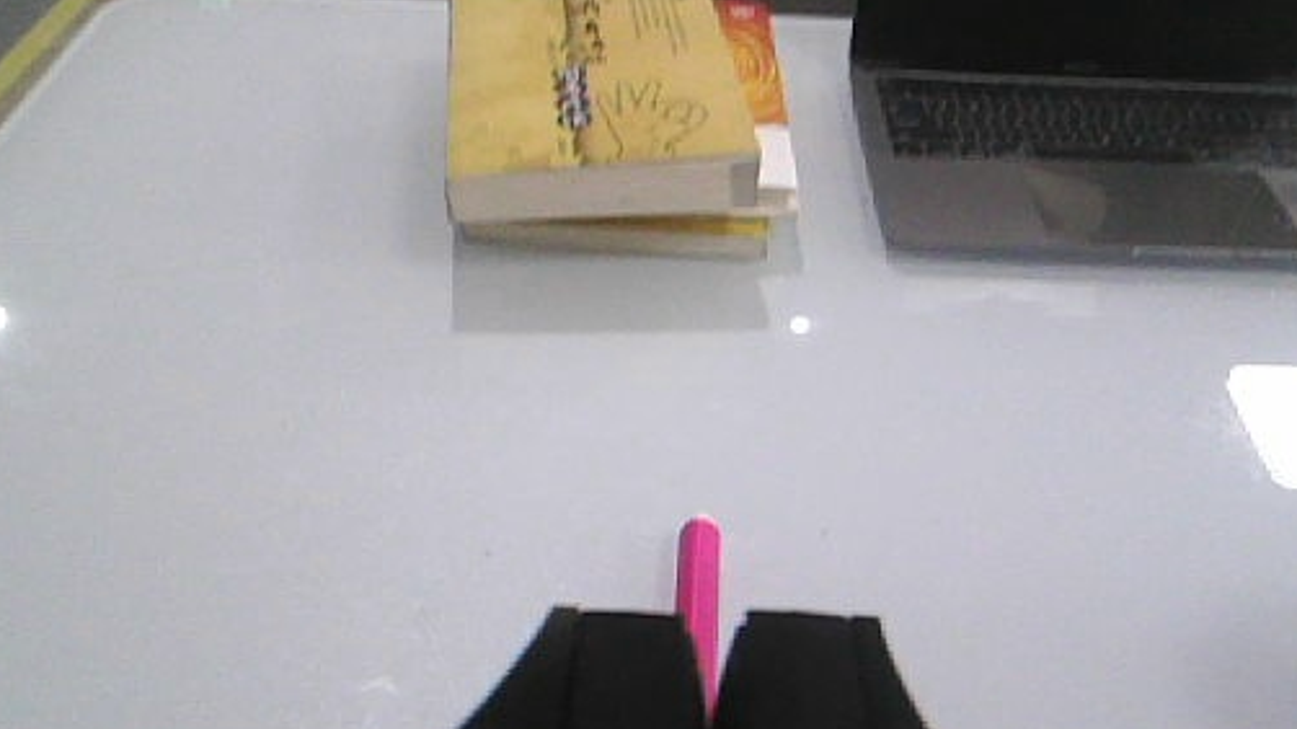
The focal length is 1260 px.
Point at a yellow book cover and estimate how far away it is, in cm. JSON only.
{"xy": [595, 91], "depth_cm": 62.7}
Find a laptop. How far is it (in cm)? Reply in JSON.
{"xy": [1089, 34], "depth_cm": 78.4}
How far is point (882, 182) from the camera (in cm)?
68.0
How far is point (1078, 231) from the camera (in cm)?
65.3
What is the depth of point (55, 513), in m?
0.483
